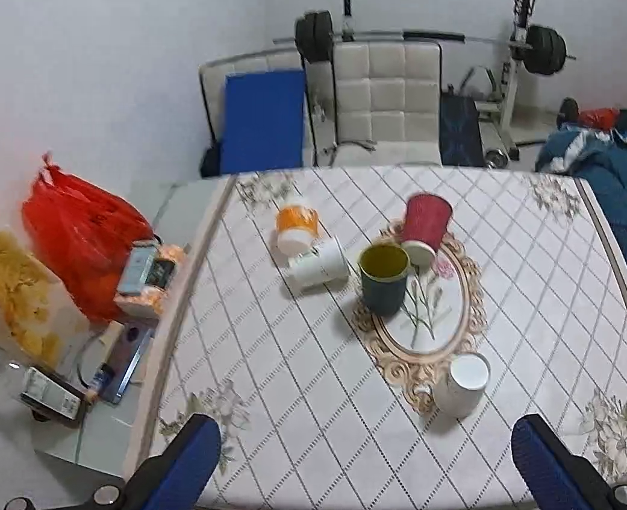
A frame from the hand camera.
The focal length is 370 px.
- in the picture how much farther away pixel [606, 52] is than pixel [120, 189]
Use cm.
- 77.5 cm
